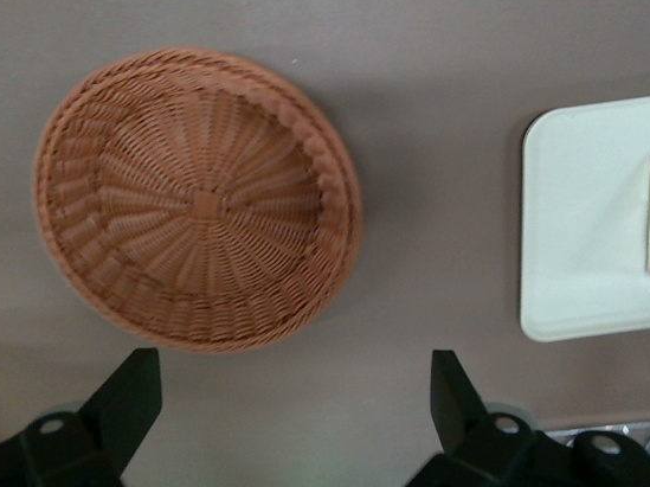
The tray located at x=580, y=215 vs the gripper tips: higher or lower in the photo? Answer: Higher.
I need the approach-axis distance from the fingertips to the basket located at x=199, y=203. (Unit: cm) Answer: 29.4cm.
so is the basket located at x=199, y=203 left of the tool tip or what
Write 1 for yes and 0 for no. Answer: 1
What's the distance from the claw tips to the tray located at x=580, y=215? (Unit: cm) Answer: 41.9cm.
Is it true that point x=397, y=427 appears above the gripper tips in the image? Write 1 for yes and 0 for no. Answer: 0.
